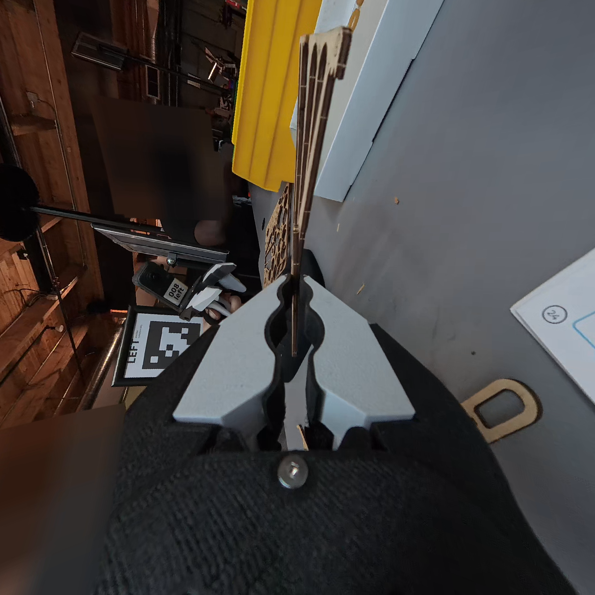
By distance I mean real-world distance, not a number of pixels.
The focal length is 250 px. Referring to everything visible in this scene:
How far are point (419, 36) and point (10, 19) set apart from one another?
5568mm

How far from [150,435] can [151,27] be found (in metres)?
6.75

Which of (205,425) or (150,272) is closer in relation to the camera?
(205,425)

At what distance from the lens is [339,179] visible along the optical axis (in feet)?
0.76

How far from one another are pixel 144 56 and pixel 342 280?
661.2 cm

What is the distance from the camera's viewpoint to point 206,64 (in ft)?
15.37

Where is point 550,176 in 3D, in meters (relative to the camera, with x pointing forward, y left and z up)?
(0.094, -0.095, 0.045)

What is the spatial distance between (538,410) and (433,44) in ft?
0.68

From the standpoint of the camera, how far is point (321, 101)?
0.08 meters

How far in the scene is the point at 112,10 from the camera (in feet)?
12.47

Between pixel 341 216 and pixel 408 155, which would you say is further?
pixel 341 216

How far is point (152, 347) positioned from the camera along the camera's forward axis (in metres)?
0.77

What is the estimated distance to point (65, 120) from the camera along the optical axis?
3.67 metres

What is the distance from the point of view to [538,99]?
100 millimetres

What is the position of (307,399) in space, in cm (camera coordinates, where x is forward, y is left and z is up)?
(8.1, -0.3, -3.3)

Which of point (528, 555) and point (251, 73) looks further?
point (251, 73)

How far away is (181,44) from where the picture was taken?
4.53 m
